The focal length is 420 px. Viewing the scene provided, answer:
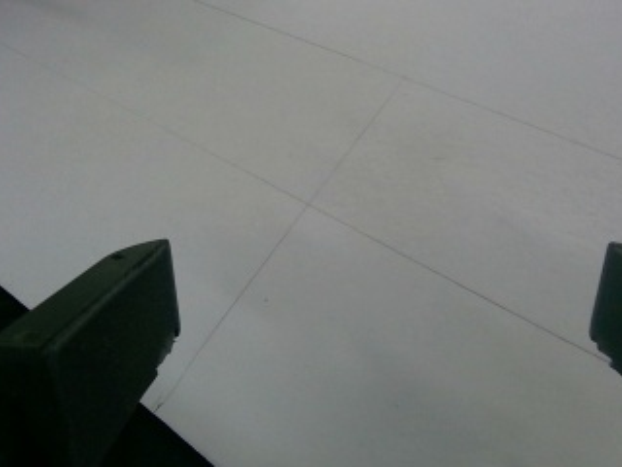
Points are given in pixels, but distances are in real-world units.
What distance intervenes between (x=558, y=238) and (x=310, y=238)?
10.9 centimetres

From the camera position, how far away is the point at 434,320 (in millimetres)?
169

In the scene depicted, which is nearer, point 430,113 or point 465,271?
point 465,271

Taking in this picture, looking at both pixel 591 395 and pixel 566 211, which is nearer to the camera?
pixel 591 395

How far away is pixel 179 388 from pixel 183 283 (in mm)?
46

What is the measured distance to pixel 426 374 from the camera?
0.16 metres

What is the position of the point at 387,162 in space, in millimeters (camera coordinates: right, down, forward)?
(38, -35, 206)

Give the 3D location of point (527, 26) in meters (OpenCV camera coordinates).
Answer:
(0.123, -0.118, 0.230)

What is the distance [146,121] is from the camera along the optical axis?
244 millimetres

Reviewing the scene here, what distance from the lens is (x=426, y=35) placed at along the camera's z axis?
0.785ft

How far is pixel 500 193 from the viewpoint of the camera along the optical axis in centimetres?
18.9

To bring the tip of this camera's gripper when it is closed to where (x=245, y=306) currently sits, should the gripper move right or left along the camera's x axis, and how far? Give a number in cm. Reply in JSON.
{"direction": "left", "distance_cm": 4.5}

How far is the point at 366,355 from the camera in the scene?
0.551ft

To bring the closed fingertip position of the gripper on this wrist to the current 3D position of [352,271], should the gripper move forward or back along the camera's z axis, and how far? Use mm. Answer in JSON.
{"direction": "forward", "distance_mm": 73}

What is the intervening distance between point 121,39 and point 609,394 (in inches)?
12.79

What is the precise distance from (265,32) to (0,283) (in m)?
0.20

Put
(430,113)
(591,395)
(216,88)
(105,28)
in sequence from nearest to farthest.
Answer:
(591,395) < (430,113) < (216,88) < (105,28)

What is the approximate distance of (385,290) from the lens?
0.585 ft

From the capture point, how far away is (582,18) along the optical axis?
22.6cm

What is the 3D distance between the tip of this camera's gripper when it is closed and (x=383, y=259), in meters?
0.07

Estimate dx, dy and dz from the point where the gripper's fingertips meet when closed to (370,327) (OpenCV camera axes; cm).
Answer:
(0.7, 3.0, 6.1)

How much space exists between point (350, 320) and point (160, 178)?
0.12 meters

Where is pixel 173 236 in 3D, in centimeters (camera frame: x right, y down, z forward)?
(-6.5, 0.1, 20.8)

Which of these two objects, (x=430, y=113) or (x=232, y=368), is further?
(x=430, y=113)

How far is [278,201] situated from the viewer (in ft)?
0.68

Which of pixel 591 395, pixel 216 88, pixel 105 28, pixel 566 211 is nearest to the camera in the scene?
pixel 591 395
